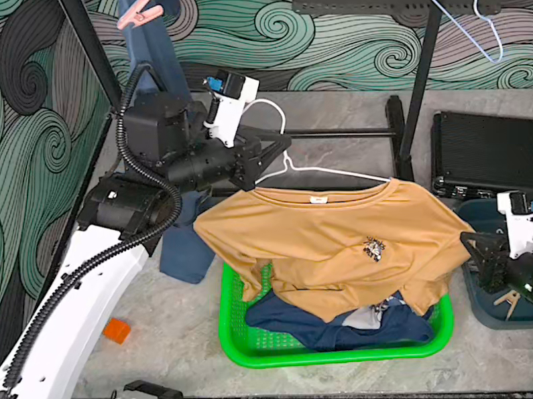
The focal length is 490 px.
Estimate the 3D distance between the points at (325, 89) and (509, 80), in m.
0.474
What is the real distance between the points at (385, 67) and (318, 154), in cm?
29.8
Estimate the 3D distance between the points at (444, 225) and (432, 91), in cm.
56.9
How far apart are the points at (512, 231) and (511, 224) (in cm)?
1.0
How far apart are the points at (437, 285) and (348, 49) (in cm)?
61.1
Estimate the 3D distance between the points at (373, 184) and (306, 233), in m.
0.141
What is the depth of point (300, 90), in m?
1.275
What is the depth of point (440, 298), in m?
0.792
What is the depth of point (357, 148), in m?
1.129
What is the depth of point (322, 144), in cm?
113.4
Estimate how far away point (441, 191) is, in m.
1.014
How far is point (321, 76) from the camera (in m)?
1.233
